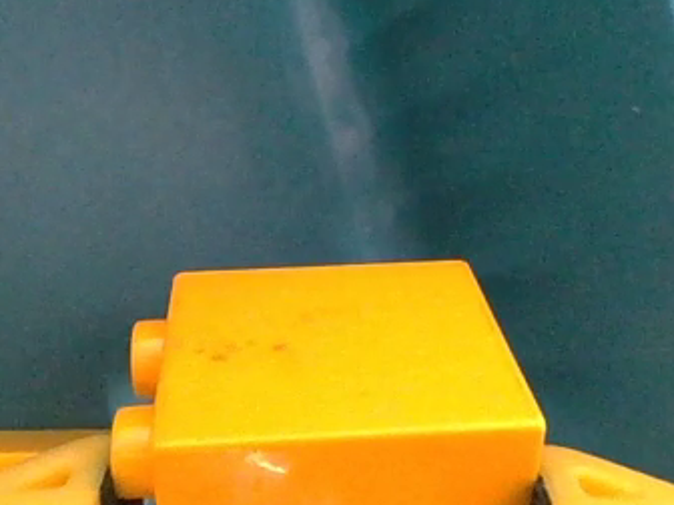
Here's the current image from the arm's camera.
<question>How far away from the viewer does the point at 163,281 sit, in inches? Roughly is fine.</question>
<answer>5</answer>
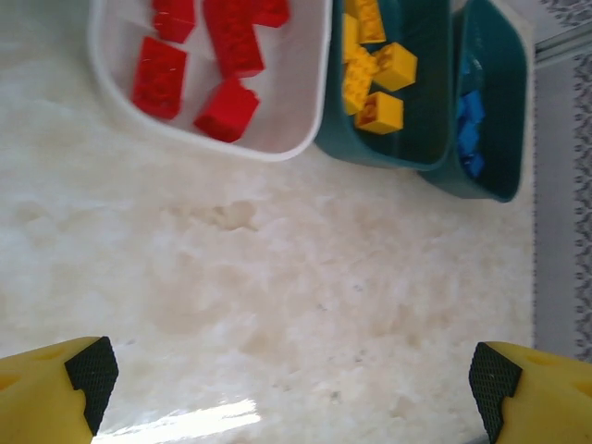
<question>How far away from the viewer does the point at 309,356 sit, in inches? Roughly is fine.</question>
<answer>14</answer>
